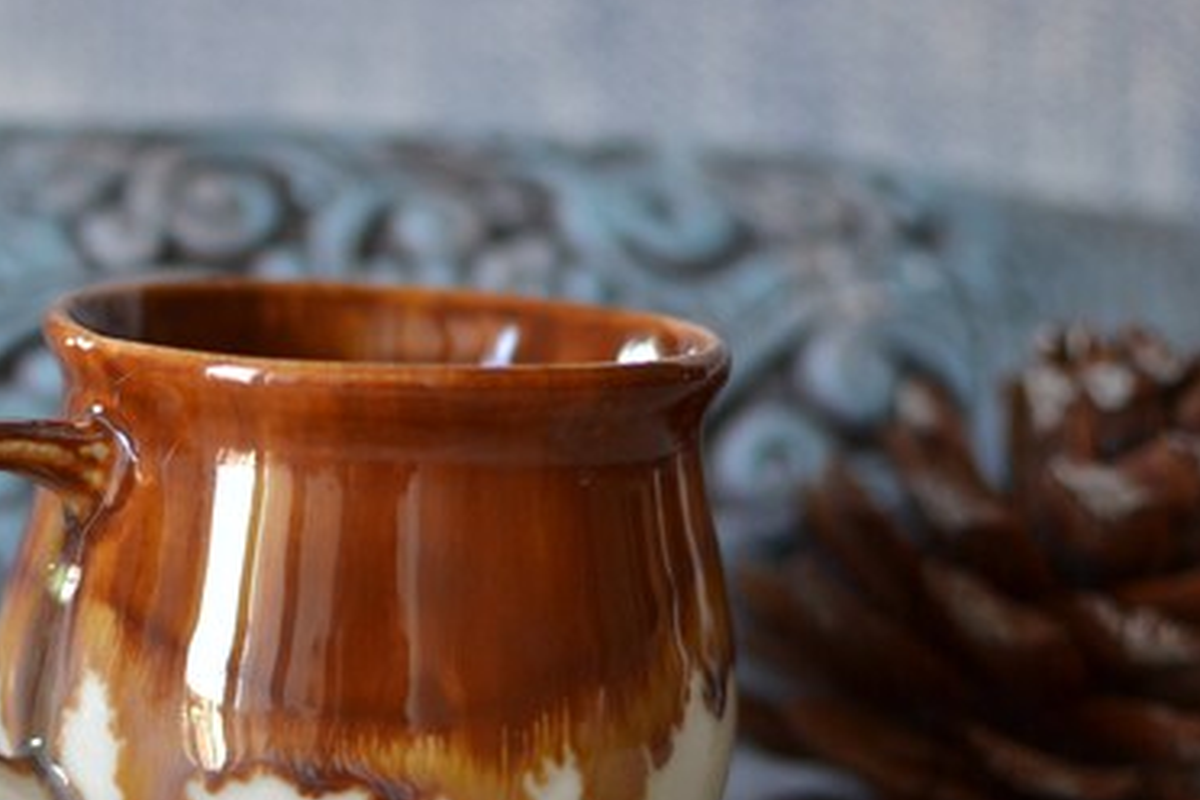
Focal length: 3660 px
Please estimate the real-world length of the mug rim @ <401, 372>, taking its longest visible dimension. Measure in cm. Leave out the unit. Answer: 7.0
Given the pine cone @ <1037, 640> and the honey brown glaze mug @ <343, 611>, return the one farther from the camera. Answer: pine cone
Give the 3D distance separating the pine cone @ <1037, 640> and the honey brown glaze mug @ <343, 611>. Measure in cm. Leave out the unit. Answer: 10.6
